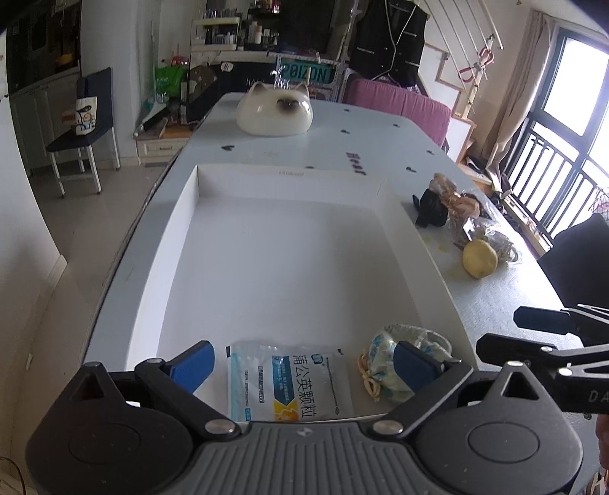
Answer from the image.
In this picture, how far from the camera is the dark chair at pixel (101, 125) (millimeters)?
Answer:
1271 millimeters
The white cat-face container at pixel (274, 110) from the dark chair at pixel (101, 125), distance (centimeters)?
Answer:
156.6 centimeters
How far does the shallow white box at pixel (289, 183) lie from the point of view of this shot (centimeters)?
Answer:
37.8 centimeters
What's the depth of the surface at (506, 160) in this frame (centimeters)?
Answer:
214.8 centimeters
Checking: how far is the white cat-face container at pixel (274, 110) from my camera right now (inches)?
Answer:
20.4 inches
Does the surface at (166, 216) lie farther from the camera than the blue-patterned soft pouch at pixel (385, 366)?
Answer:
Yes
